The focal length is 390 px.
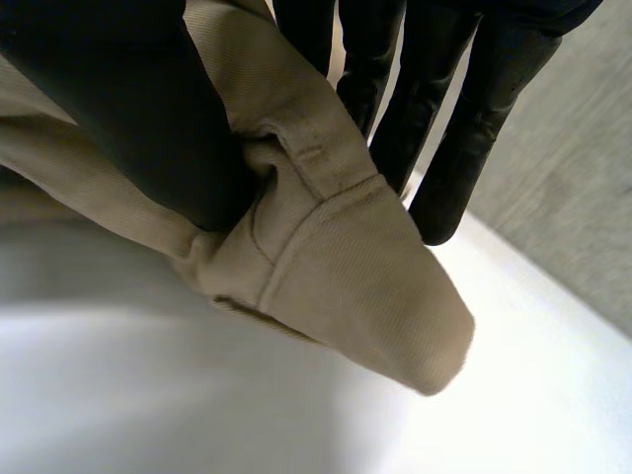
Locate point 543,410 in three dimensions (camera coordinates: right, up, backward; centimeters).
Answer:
(14.0, -10.7, -23.4)

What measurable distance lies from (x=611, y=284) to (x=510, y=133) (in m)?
0.260

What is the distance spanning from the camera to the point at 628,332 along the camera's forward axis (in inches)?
19.92

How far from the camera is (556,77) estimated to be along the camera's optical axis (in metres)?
0.564

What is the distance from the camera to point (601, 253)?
0.527 meters

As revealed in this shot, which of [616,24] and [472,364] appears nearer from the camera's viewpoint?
[472,364]

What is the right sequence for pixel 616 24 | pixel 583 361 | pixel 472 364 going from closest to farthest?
pixel 472 364, pixel 583 361, pixel 616 24

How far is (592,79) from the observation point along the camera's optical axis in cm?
53.5

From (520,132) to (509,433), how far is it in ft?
1.712

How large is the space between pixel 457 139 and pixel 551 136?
56.0 cm

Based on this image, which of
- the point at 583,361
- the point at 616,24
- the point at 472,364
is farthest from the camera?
the point at 616,24

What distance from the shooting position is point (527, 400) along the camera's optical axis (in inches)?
9.22

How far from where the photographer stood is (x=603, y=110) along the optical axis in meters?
0.527

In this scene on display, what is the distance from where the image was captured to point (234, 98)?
0.327ft

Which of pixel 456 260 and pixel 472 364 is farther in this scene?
pixel 456 260

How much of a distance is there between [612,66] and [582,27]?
75mm

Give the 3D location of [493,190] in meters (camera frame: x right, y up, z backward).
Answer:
(0.291, 0.070, -0.624)

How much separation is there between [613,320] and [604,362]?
0.193 m

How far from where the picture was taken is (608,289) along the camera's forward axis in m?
0.521

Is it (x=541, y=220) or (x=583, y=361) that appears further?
(x=541, y=220)

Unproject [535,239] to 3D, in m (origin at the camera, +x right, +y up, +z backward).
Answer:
(0.336, -0.009, -0.581)

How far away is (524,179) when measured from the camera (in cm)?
59.2

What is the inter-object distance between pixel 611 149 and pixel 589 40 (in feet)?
0.517
